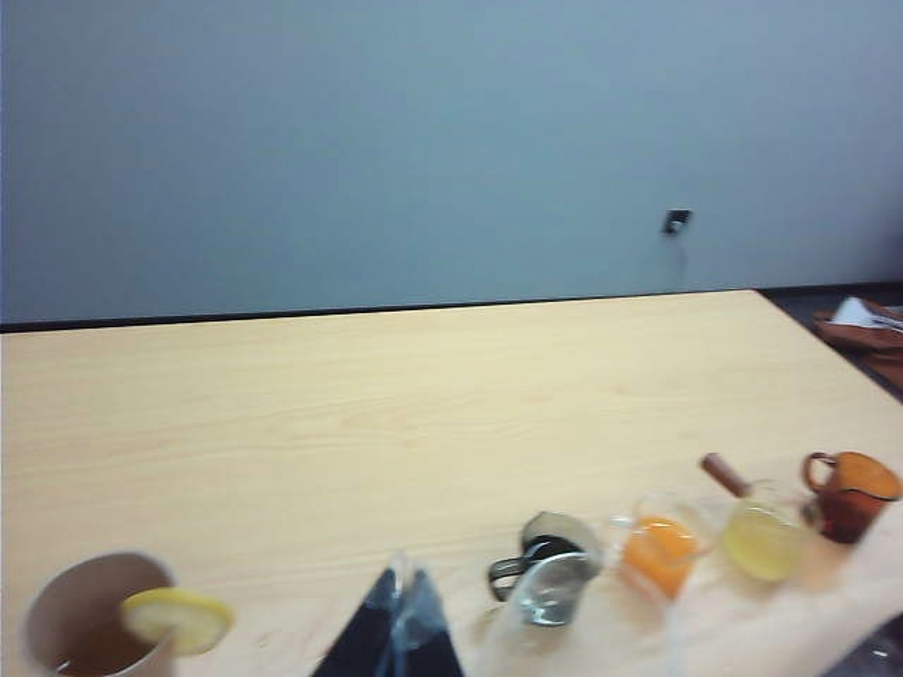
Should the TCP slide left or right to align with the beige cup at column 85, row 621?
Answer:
left
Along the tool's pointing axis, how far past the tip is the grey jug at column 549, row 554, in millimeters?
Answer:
approximately 259 millimeters
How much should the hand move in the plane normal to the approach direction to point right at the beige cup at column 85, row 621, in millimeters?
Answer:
206 millimeters left, then 235 millimeters down
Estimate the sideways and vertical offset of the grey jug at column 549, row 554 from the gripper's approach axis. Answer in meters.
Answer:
0.067 meters right, then 0.273 meters down
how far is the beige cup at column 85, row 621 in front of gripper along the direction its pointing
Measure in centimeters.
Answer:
approximately 17.3 centimeters
